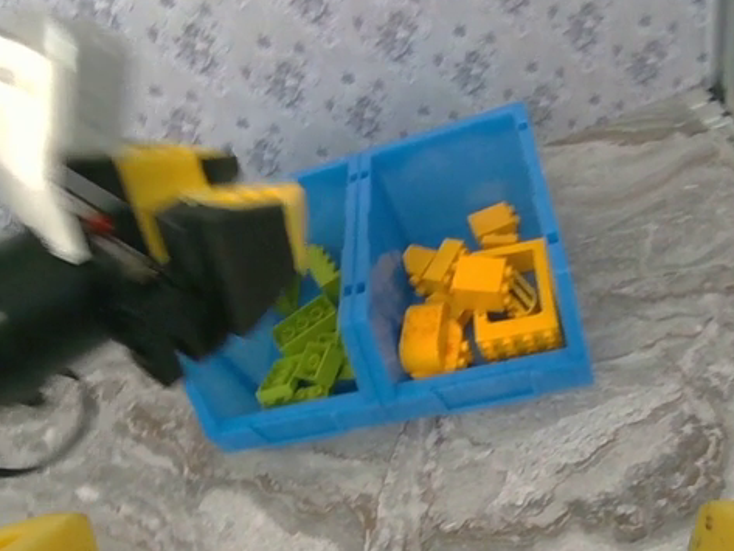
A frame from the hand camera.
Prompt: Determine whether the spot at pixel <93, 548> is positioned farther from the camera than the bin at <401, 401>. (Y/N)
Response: N

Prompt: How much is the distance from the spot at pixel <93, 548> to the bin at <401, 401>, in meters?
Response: I'd say 0.362 meters.

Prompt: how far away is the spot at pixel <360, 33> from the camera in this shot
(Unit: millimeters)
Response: The depth is 577 millimeters.

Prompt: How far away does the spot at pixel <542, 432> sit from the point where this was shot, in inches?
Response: Close to 17.4 inches.

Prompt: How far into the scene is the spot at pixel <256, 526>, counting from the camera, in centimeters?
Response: I'd say 48.0 centimeters.

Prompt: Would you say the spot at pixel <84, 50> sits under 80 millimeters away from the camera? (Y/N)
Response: N

